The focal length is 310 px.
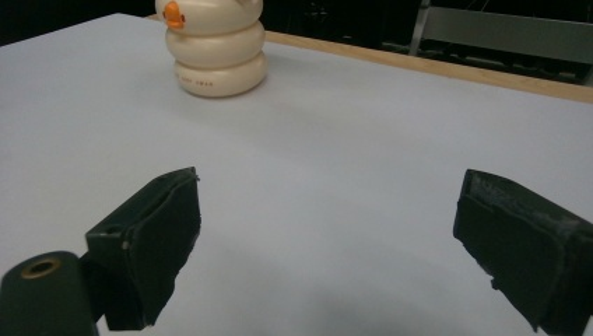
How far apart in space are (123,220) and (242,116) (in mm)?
242

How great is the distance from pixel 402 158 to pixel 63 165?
275 mm

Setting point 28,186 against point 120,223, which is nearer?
point 120,223

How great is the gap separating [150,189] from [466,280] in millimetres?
169

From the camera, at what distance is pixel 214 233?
19.4 cm

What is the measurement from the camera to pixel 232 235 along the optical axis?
192mm

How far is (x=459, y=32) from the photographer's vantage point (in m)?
1.458

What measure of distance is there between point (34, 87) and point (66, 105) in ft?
0.244

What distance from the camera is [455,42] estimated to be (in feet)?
4.884

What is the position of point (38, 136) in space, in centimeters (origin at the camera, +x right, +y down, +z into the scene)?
(-23.6, -2.8, 27.7)

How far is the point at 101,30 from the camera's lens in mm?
506

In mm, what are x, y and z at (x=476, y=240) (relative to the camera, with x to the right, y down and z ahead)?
(49, 20, 83)

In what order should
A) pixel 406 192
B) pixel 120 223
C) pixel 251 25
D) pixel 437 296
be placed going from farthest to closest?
pixel 251 25, pixel 406 192, pixel 437 296, pixel 120 223

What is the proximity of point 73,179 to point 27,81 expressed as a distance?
0.225 meters

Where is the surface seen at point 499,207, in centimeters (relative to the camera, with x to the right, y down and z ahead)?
(5.0, 1.0, 7.4)

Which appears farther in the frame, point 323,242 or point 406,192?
point 406,192

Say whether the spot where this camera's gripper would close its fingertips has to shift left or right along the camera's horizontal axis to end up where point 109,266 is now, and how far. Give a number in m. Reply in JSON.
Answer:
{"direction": "left", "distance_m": 0.046}

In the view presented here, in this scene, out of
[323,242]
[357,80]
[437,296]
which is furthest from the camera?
[357,80]

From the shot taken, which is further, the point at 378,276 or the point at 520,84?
the point at 520,84

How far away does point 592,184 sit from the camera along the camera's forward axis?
221 millimetres

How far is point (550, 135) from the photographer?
267 millimetres

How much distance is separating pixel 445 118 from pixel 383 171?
0.348 feet

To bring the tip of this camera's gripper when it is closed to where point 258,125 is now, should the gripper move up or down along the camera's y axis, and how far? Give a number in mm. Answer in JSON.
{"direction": "up", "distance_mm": 46}

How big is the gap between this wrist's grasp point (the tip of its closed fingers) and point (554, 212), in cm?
6.7

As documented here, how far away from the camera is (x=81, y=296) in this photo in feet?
0.169

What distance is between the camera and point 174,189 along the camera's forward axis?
77mm

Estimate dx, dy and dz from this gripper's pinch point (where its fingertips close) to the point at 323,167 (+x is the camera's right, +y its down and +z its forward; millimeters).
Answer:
(13, -7, 128)
